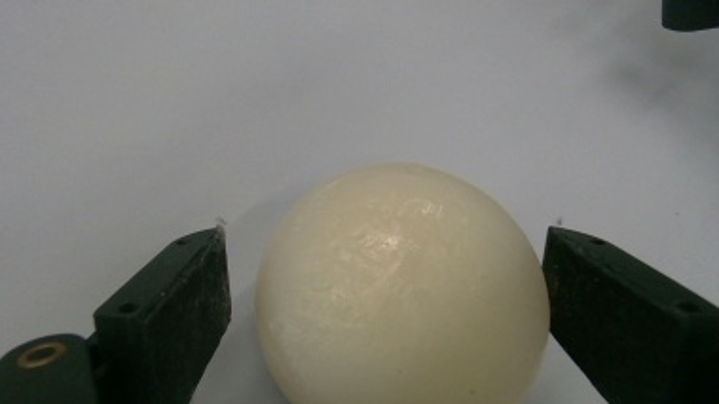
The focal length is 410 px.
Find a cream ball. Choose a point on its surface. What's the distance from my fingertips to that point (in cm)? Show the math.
Where the fingertips would meet: pixel (378, 251), depth ≈ 11.2 cm
Cream ball: pixel (401, 298), depth ≈ 8.2 cm
Ahead = object depth - fingertip depth = 8.2 - 11.2 = -3.0 cm
Right of the fingertips ≈ 0.2 cm
Down from the fingertips ≈ 0.8 cm
Distance = √(ahead² + right² + down²) = √((-3.0)² + 0.2² + 0.8²) = 3.1 cm
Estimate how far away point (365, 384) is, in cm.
7.8
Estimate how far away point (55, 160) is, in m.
0.134
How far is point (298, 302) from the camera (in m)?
0.084
